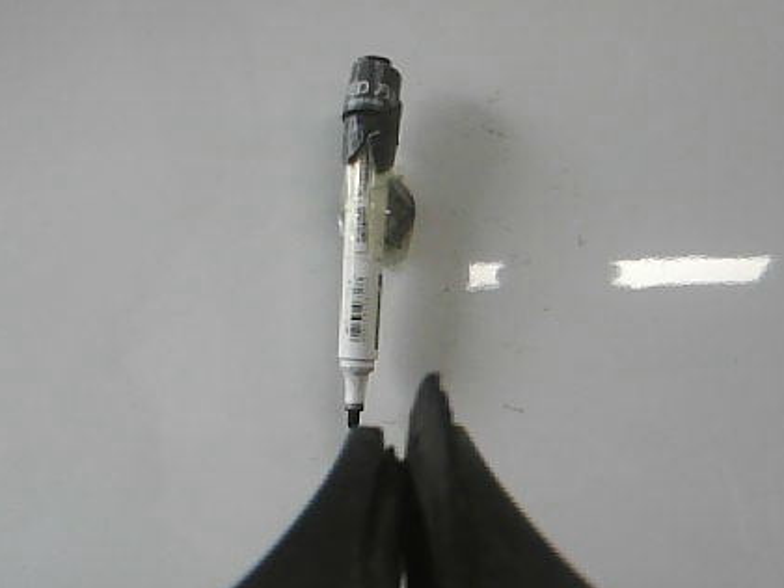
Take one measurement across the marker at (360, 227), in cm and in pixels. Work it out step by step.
Physical span ≈ 12.3 cm
Opposite edges: (344, 392), (377, 55)
Apparent span = √((377 − 344)² + (392 − 55)²) = 339 px
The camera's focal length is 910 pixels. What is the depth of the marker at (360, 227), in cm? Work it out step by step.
Depth = focal length × physical span / apparent span = 910 × 12.3 / 339 = 33.0 cm
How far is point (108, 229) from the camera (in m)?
0.360
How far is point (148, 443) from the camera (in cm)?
35.2
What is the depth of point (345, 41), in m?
0.366
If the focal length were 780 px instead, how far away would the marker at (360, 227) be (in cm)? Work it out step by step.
Depth = focal length × physical span / apparent span = 780 × 12.3 / 339 = 28.3 cm
